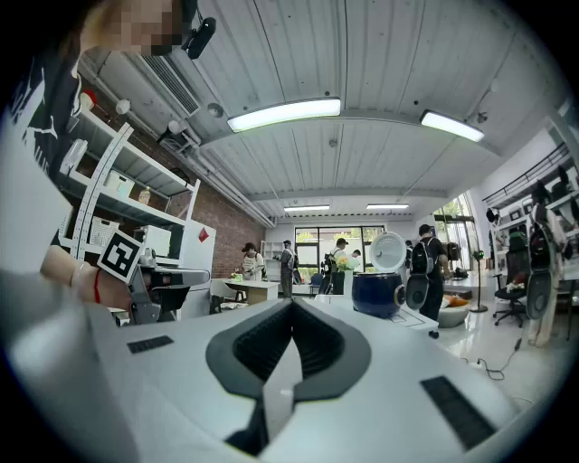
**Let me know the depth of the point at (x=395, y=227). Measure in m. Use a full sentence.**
The point at (x=395, y=227) sits 4.32 meters from the camera.

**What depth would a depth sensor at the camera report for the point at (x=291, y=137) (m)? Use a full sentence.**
Relative to the camera, the point at (x=291, y=137) sits at a depth of 1.81 meters.

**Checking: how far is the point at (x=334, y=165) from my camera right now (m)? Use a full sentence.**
The depth of the point at (x=334, y=165) is 2.38 meters.

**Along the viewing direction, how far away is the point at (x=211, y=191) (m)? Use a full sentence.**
The camera depth at the point at (x=211, y=191) is 2.47 meters.

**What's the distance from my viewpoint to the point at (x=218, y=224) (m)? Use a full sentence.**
Measured from the camera, the point at (x=218, y=224) is 2.70 meters away.

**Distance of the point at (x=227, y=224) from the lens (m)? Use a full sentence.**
In this image, the depth of the point at (x=227, y=224) is roughly 3.00 meters.

